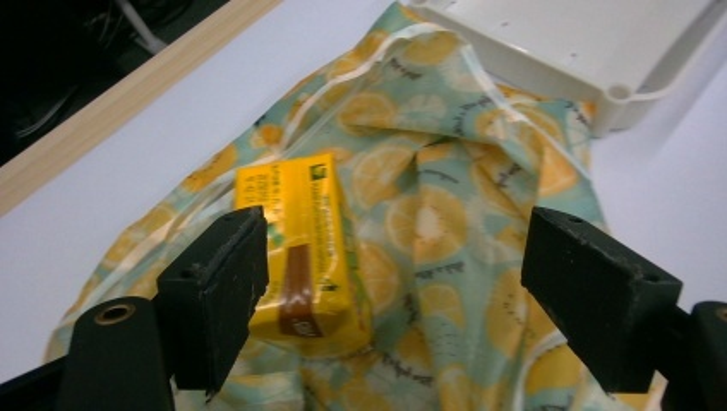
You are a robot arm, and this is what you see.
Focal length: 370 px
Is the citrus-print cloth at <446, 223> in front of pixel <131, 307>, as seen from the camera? Nope.
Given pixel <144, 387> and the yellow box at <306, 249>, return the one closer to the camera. Pixel <144, 387>.
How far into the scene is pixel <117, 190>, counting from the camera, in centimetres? 29.6 centimetres.
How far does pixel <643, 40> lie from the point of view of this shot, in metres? 0.291 metres.
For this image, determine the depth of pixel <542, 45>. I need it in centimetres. 30.3 centimetres.
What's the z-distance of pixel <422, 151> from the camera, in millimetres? 235 millimetres.
